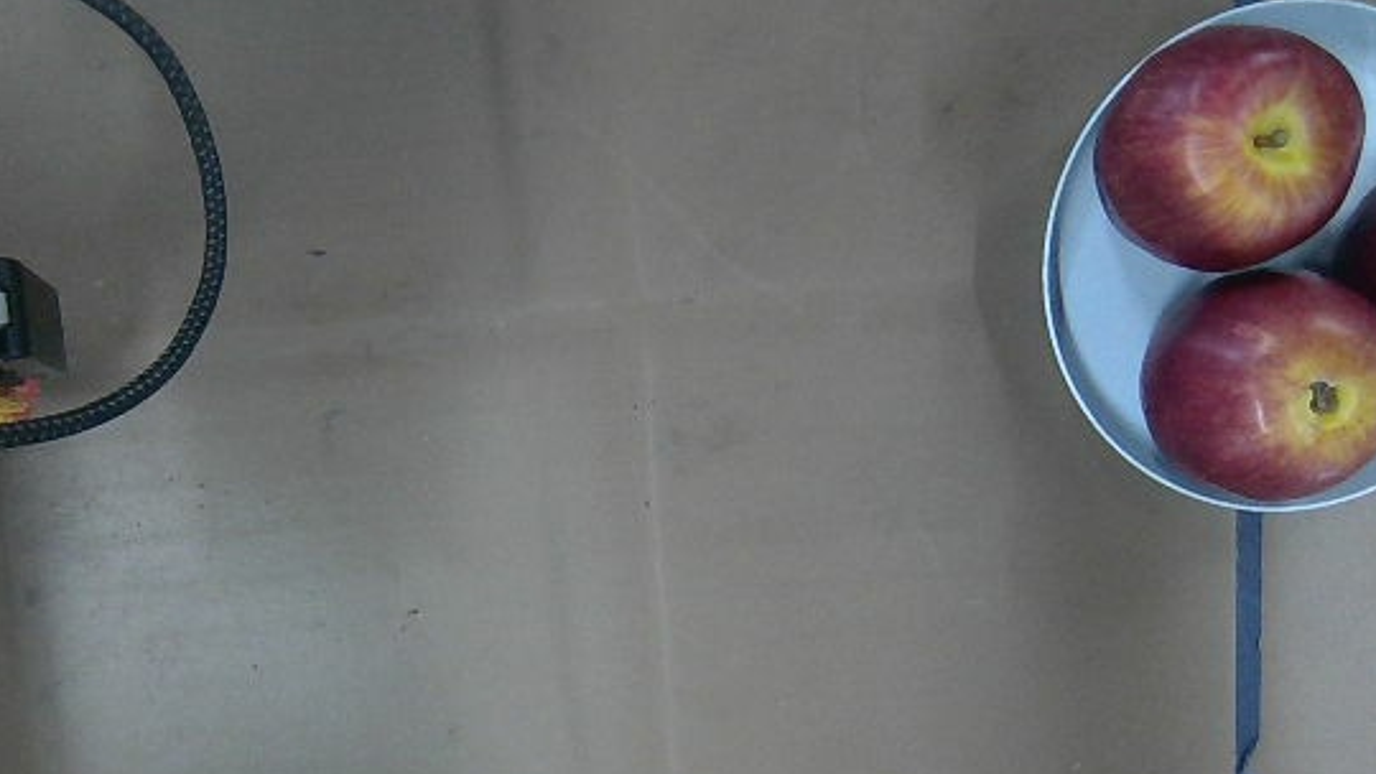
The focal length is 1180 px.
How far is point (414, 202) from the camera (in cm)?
43.8
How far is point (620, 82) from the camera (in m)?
0.433
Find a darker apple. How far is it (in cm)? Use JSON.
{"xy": [1229, 151], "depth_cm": 37.0}
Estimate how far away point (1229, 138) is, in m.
0.369
